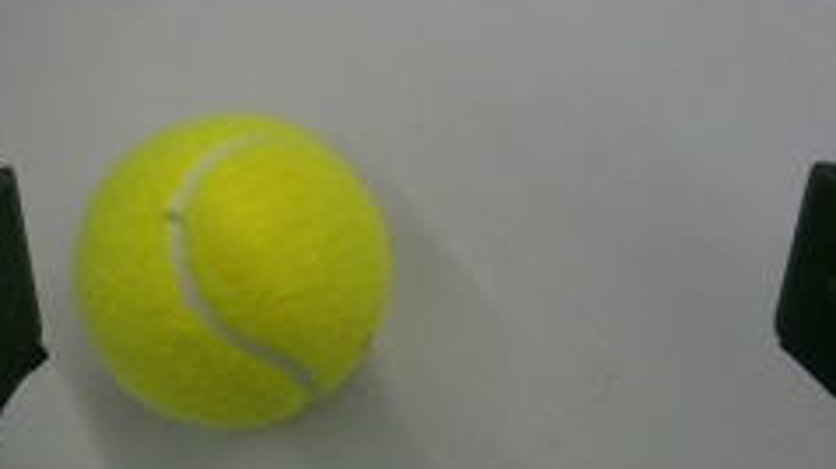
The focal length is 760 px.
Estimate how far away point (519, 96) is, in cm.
24.2
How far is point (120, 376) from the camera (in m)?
0.148
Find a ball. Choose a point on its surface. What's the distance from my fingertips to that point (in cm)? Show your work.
Where the fingertips would meet: pixel (412, 250), depth ≈ 11.2 cm
Ball: pixel (236, 267), depth ≈ 13.6 cm
Forward = object depth - fingertip depth = 13.6 - 11.2 = 2.4 cm
Right of the fingertips ≈ -3.0 cm
Down from the fingertips ≈ 0.5 cm
Total distance = sqrt(forward^2 + right^2 + down^2) = sqrt(2.4^2 + (-3.0)^2 + 0.5^2) = 3.9 cm
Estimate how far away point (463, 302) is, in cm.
20.0
